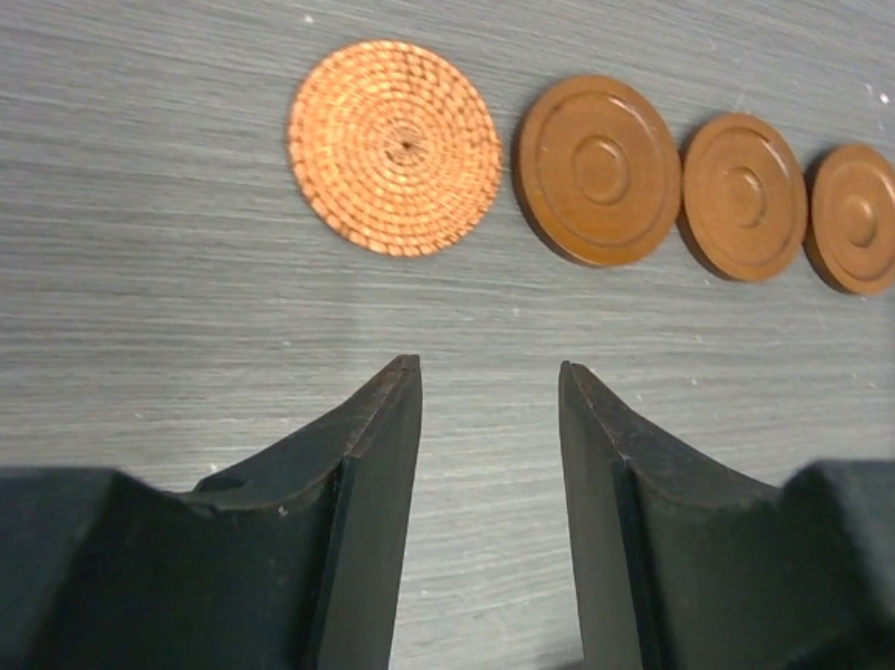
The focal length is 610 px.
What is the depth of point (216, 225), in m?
0.26
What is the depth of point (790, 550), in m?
0.04
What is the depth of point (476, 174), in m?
0.31
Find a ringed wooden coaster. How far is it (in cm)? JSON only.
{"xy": [394, 140], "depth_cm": 29.5}
